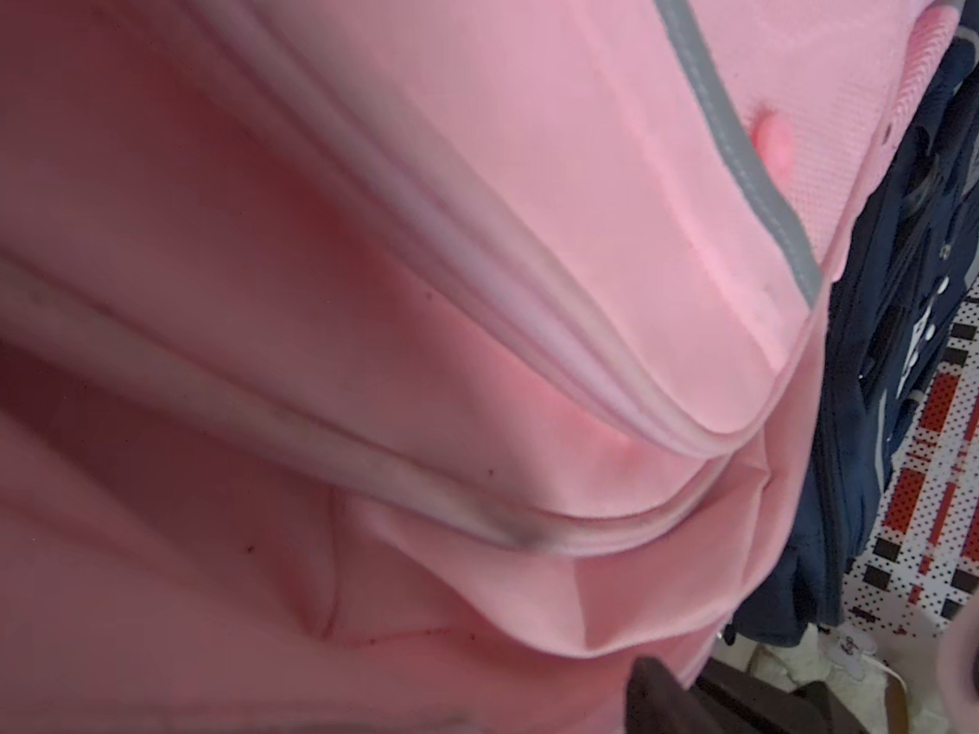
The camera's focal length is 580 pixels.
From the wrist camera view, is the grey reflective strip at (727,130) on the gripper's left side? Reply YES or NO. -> NO
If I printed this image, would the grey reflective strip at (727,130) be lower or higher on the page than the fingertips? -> higher
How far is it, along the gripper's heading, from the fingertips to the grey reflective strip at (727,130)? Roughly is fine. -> 5 centimeters
